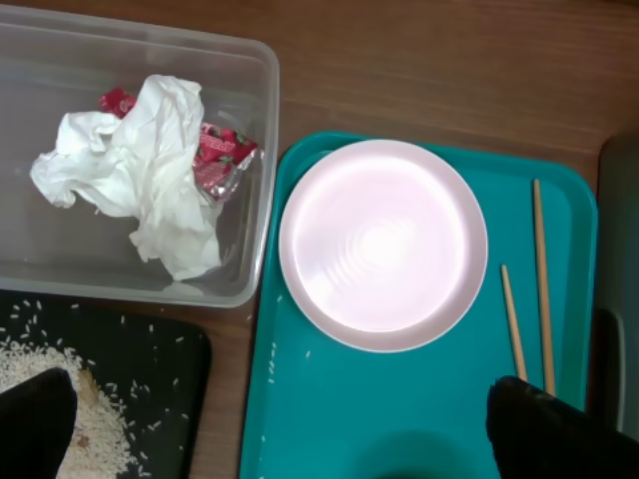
Operator: What's the range from the camera to point (542, 144)? Round it. Tell me briefly.
Robot: Depth: 0.44 meters.
Operator: I'd like to know the distance between point (402, 169) and point (542, 144). Round it. Tell me briefly.
Robot: Estimated: 0.15 meters.
Operator: Report the depth value at point (402, 169). Round it. Tell me briefly.
Robot: 0.40 meters, roughly.
Operator: Of point (43, 394) and point (144, 435), which is a longer way from the camera? Tell me briefly.
Robot: The farther one is point (144, 435).
Operator: If I'm looking through this camera, how far away is point (424, 316)? Round it. Tell me briefly.
Robot: Depth: 0.40 meters.
Operator: Camera-to-point (438, 200) range? Round it. Tell me briefly.
Robot: Around 0.40 meters.
Operator: Give me the direct distance from point (144, 435) to point (424, 316). Round it. Tell me briefly.
Robot: Best guess: 0.27 meters.
